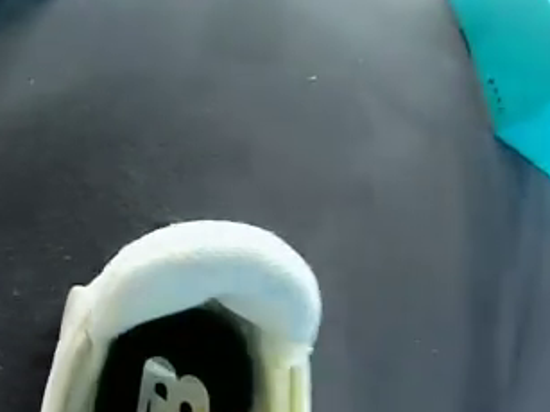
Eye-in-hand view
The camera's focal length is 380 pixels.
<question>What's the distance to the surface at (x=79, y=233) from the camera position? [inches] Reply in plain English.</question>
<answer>Maybe 6.7 in.</answer>
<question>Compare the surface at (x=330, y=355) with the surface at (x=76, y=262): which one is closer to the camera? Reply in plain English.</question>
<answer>The surface at (x=76, y=262), it seems.</answer>
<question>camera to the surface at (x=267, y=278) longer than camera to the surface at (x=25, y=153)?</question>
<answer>no</answer>
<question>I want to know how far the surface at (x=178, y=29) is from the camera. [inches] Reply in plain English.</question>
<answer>It's roughly 9.4 in from the lens.</answer>
